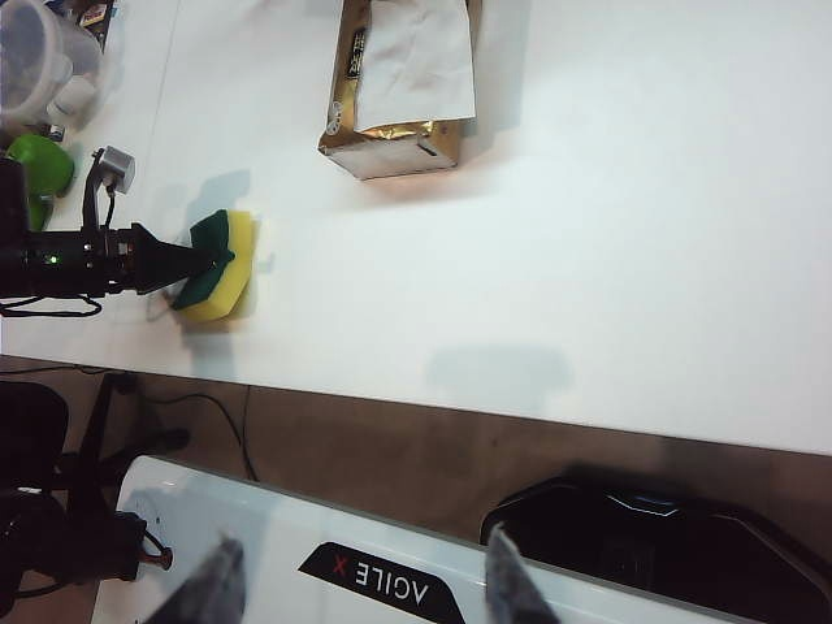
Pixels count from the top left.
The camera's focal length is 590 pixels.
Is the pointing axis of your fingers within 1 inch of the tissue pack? no
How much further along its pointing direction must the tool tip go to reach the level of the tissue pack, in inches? about 14.0 inches
